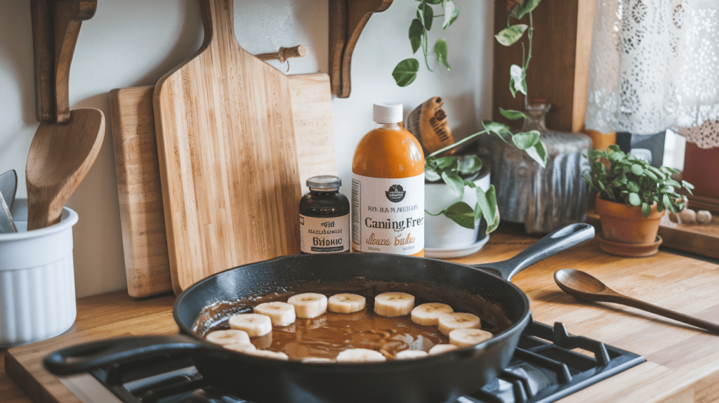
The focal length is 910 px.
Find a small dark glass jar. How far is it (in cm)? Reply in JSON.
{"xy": [324, 217], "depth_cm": 109.3}
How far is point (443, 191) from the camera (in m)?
1.208
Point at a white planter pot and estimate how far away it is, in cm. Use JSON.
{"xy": [443, 224], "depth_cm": 121.8}
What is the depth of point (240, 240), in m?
1.108
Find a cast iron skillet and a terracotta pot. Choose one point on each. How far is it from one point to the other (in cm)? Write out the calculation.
Cast iron skillet: at (332, 374), depth ≈ 75.1 cm
Terracotta pot: at (627, 222), depth ≈ 123.0 cm
Offset in the image plane ≈ 40.2 cm
Depth offset = 123.0 − 75.1 = 47.9 cm
Total distance = √(offset in the image plane² + depth offset²) = √(40.2² + 47.9²) = 62.5 cm
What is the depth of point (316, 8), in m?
1.187
